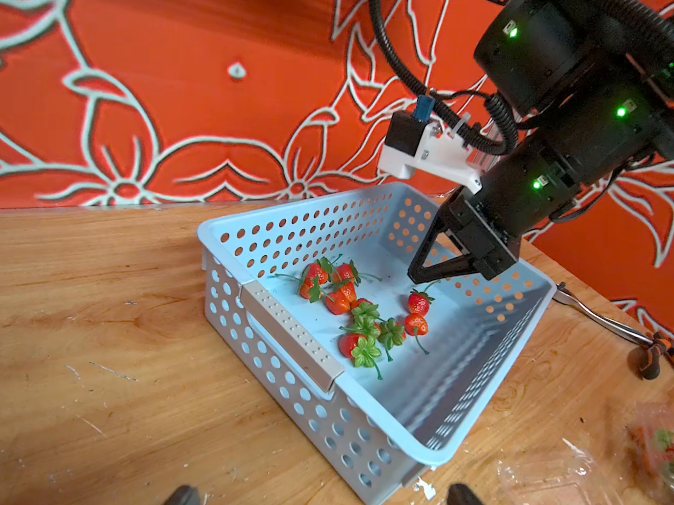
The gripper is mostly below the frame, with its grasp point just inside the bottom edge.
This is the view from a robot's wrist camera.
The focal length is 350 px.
Operator: What is the distance between the camera and the strawberry at pixel (417, 327)?
Robot: I'd estimate 35.8 cm.
Operator: How far past the fingertips, in the pointing direction, is the light-blue basket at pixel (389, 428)?
Robot: The light-blue basket: 6.8 cm.
Operator: left shift needed to align gripper with the light-blue basket?
Robot: No
Operator: Identify whether the strawberry at pixel (417, 327) is left or right of the gripper in the image.
Robot: Right!
